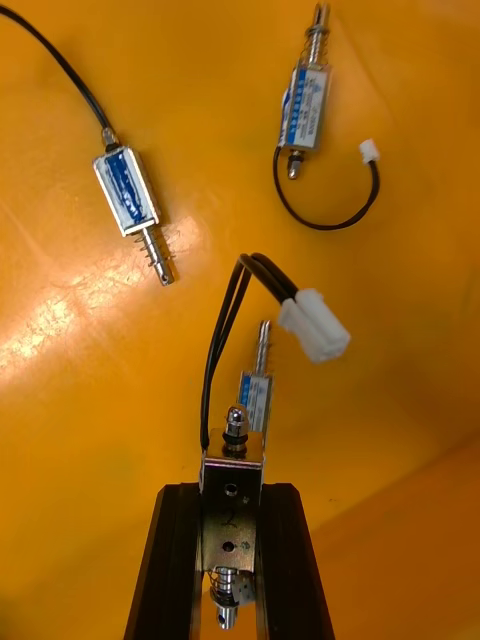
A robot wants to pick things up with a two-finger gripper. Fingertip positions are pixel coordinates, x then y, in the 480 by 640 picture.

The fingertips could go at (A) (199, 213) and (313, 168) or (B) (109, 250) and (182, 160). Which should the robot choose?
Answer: B

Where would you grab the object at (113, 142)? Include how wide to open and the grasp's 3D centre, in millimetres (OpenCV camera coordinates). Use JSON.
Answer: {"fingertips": [[94, 226], [185, 193]], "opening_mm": 39, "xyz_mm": [-36, -40, 157]}

